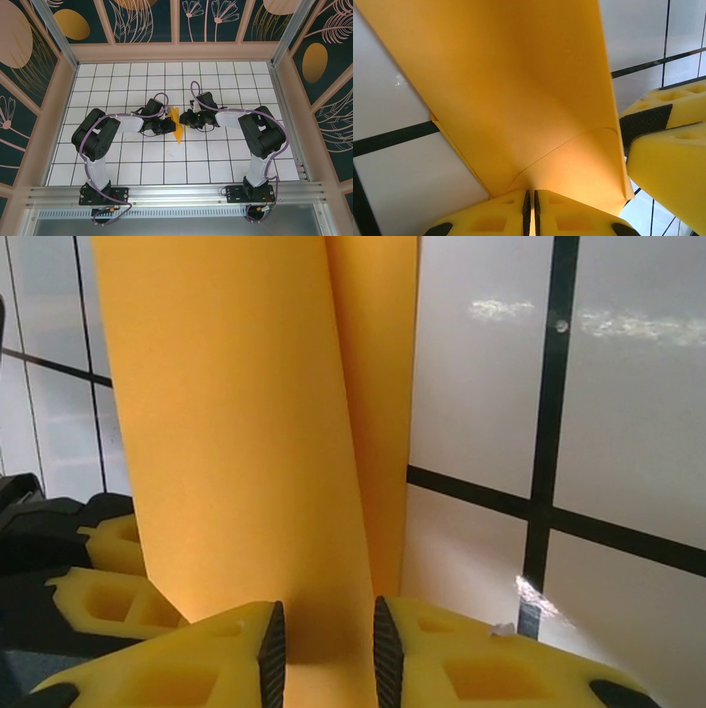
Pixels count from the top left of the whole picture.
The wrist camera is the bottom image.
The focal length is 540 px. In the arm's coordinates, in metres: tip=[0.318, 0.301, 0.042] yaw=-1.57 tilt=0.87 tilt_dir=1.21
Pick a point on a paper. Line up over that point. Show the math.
Paper: at (223, 366)
Spot straight below the gripper: (434, 572)
Offset right in the picture ≈ -0.020 m
Offset up in the picture ≈ 0.044 m
Picture right, in the arm's axes = (cos(yaw), sin(yaw)) = (cos(-1.57), sin(-1.57)) = (0.001, -1.000)
Picture up, in the arm's axes = (-sin(yaw), cos(yaw)) = (1.000, 0.001)
Move = offset right · picture right + offset up · picture up = -0.020 · (0.001, -1.000) + 0.044 · (1.000, 0.001) = (0.044, 0.020) m
New position = tip + move = (0.318, 0.301) + (0.044, 0.020) = (0.362, 0.321) m
Length of the move = √(0.044² + 0.020²) = 0.048 m
Lined up before moving (within 0.02 m)? 0.048 ≥ 0.02, so no
